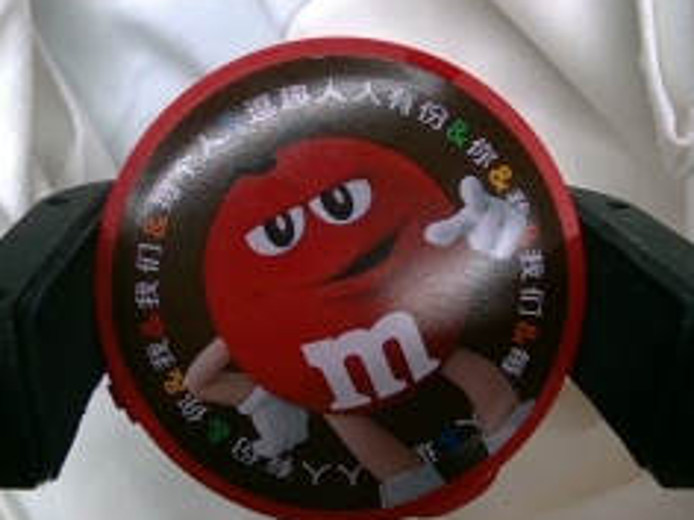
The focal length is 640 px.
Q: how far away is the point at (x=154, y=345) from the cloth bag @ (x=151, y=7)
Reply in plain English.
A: Straight-line distance, the cloth bag @ (x=151, y=7) to the point at (x=154, y=345): 160 millimeters.
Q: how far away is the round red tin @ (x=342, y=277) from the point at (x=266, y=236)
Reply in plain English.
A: Straight-line distance, the point at (x=266, y=236) to the round red tin @ (x=342, y=277): 10 millimeters.
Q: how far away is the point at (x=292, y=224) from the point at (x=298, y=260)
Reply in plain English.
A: Straight-line distance, the point at (x=298, y=260) to the point at (x=292, y=224): 4 millimeters.
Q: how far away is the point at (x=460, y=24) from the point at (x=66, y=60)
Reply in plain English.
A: Straight-line distance, the point at (x=66, y=60) to the point at (x=460, y=24): 130 millimeters.
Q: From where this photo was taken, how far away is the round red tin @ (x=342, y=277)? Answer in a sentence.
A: The round red tin @ (x=342, y=277) has a depth from the camera of 73 millimeters.
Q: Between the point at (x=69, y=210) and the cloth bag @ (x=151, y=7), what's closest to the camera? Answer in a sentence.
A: Comparing the point at (x=69, y=210) and the cloth bag @ (x=151, y=7), the smaller distance from the camera belongs to the point at (x=69, y=210).
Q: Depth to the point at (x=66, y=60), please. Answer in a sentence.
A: The depth of the point at (x=66, y=60) is 203 millimeters.
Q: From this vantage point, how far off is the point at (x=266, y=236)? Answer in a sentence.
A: The distance from the camera to the point at (x=266, y=236) is 72 millimeters.
